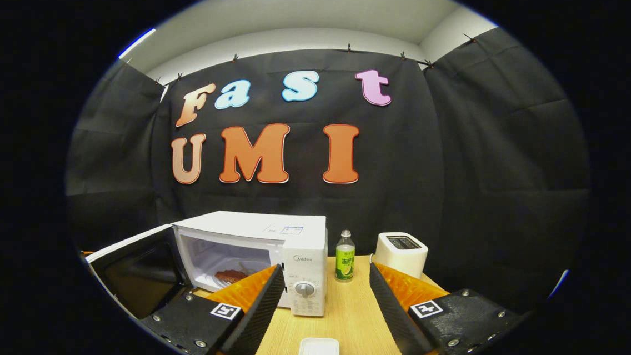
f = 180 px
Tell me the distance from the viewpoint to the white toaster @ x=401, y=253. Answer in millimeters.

Approximately 405 mm.

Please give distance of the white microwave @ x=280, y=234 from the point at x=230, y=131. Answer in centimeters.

Roughly 71.8 cm in a straight line.

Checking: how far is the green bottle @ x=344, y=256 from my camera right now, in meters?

It's 0.501 m away.

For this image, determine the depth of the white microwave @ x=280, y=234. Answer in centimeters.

The white microwave @ x=280, y=234 sits about 38.0 cm away.

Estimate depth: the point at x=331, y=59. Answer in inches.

About 33.8 in.

